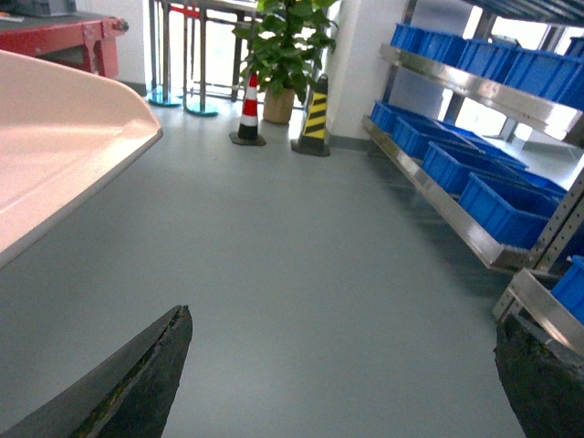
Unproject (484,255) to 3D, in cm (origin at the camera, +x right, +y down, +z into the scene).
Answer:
(81.2, 12.6, 158.6)

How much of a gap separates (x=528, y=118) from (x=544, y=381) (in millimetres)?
1647

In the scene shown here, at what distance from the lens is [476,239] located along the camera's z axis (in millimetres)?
1649

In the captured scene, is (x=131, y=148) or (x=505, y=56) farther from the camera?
(x=505, y=56)

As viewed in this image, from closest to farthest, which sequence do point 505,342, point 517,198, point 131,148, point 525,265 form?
point 505,342 < point 131,148 < point 525,265 < point 517,198

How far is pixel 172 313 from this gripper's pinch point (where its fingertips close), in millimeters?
46

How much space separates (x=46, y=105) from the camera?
248 millimetres

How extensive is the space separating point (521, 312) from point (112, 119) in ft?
5.81

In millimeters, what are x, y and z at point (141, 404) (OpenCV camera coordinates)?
(-34, 38, 78)

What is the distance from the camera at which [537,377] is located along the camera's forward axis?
79mm

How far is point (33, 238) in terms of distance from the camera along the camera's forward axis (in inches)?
7.36

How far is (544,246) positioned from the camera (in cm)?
146.3

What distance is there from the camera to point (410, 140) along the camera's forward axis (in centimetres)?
237.3

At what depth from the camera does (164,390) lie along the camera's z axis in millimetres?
87

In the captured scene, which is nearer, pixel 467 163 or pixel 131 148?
pixel 131 148

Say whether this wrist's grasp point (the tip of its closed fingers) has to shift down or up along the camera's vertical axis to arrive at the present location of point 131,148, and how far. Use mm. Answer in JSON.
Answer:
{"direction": "up", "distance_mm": 75}

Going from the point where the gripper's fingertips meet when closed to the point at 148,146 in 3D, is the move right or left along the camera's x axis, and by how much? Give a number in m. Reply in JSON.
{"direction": "left", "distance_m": 0.116}

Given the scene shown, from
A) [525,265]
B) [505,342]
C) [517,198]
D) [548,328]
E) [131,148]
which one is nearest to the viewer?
[505,342]

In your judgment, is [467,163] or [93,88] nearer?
[93,88]

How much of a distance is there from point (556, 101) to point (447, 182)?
2.211 feet

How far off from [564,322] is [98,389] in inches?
59.18

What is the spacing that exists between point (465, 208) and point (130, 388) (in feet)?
6.29

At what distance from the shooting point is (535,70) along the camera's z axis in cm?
142.9

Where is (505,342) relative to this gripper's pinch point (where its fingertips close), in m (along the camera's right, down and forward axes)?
(0.046, 0.008, -0.005)

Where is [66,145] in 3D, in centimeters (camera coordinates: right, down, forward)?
(-15.6, -5.5, 24.5)

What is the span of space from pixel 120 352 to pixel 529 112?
1.69 m

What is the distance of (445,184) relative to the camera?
6.409 feet
